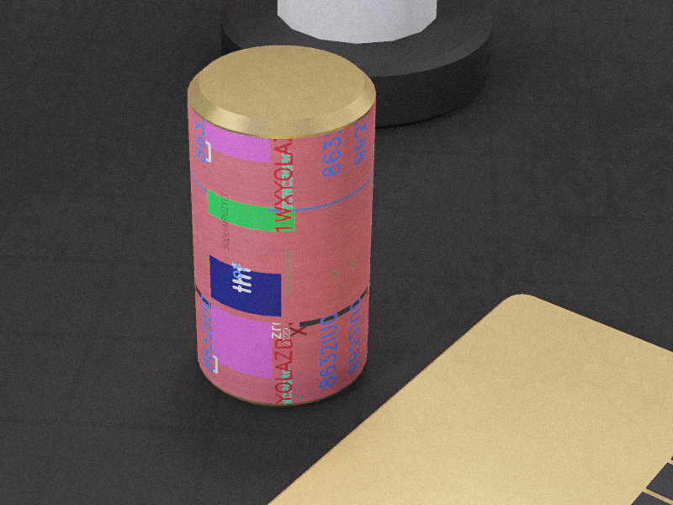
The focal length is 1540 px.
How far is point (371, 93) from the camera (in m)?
0.536
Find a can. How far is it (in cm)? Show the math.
Location: (282, 221)
Edges: (281, 45), (281, 406)
Apparent size = 406 − 45 = 361 px
Actual size ≈ 13.3 cm
Distance from the camera = focal length × actual size ÷ apparent size = 1540 × 13.3 ÷ 361 = 56.7 cm
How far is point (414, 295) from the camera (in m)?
0.643
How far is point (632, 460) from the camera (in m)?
0.539
